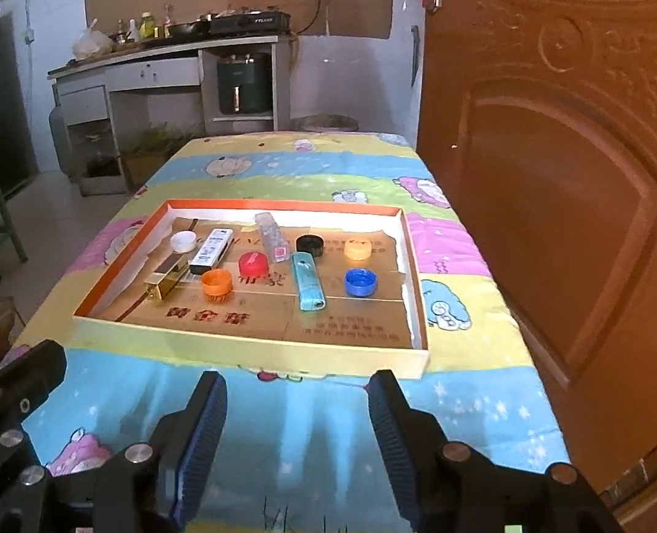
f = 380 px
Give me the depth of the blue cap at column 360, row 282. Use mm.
355
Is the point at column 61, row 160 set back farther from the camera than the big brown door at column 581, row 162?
yes
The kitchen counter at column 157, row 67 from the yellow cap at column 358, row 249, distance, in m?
1.521
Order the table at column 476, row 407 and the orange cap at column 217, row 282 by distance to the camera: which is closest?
table
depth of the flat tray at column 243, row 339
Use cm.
26.5
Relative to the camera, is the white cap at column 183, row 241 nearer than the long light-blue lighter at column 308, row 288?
no
